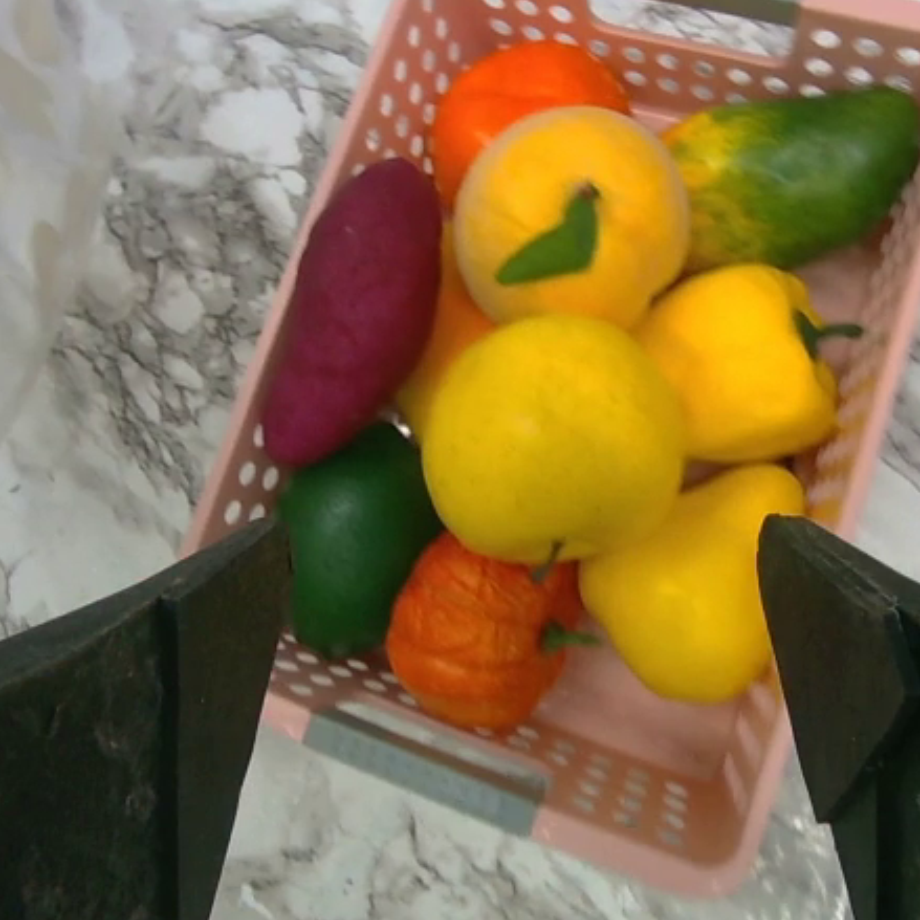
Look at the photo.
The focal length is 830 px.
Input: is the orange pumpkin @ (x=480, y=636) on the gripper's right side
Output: no
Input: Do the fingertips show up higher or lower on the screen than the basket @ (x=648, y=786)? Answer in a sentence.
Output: The fingertips are higher in the picture.
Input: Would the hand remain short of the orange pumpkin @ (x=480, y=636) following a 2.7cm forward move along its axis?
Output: yes
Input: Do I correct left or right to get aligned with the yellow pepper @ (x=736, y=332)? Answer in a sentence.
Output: To center on the yellow pepper @ (x=736, y=332), the arm must translate right.
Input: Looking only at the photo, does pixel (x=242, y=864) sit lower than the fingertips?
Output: Yes.
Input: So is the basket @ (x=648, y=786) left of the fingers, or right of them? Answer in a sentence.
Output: Aligning the TCP with the basket @ (x=648, y=786) requires a shift to the right.
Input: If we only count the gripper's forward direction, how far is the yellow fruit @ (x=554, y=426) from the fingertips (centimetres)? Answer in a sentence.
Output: Counting only the direction the gripper points, the yellow fruit @ (x=554, y=426) is ahead of the jaw tips by 6.5cm.
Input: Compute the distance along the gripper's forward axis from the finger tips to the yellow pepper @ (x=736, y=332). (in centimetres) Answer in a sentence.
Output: To be level with the yellow pepper @ (x=736, y=332), the gripper must still advance 12.0cm.
